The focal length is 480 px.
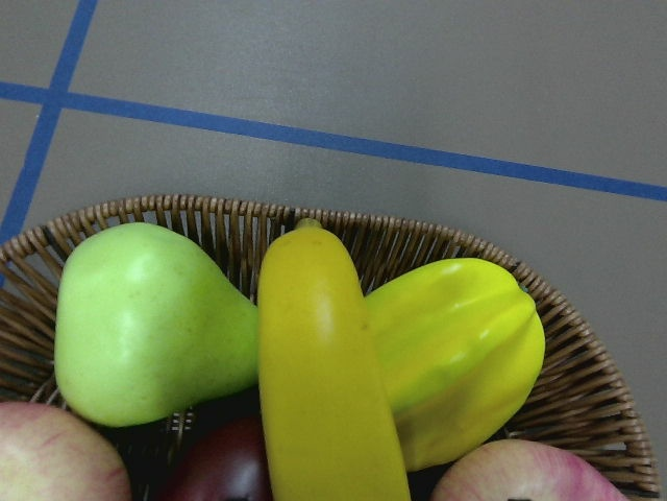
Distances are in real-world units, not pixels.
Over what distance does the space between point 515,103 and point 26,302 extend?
286 mm

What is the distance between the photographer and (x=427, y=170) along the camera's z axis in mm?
276

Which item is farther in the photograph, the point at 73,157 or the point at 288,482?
the point at 73,157

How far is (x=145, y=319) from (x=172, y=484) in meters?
0.060

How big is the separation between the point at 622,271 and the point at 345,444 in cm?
21.9

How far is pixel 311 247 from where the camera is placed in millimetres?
157

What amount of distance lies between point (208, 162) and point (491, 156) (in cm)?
16.3

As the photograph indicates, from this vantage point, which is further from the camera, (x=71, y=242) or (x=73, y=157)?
(x=73, y=157)

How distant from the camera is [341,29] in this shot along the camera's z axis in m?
0.297

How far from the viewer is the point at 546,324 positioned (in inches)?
8.91

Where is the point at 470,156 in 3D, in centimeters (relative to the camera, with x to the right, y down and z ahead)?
(8.0, -5.4, 28.2)

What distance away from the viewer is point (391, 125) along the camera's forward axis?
28.1cm

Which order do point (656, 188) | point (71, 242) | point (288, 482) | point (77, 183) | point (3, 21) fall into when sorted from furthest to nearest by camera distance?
point (656, 188) → point (3, 21) → point (77, 183) → point (71, 242) → point (288, 482)

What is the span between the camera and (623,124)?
304mm

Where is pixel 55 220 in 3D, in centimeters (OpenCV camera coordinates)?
(-11.8, -1.2, 20.4)

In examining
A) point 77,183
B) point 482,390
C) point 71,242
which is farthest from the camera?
point 77,183

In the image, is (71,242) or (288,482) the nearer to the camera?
(288,482)

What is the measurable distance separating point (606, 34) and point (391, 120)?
17.2 centimetres

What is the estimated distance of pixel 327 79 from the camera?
28.5 centimetres

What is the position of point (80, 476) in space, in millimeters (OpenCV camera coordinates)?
(-78, 71, 148)

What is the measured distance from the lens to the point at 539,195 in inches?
11.06

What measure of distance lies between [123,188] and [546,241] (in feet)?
0.762

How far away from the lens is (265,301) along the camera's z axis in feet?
0.496
